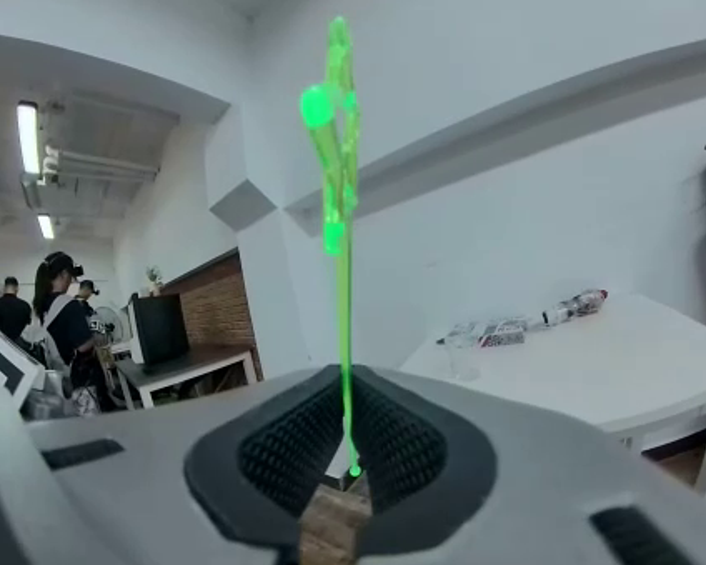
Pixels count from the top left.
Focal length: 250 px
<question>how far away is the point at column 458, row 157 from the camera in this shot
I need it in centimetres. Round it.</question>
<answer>87 cm.</answer>
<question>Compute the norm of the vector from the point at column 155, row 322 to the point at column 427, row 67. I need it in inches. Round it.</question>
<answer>80 in.</answer>
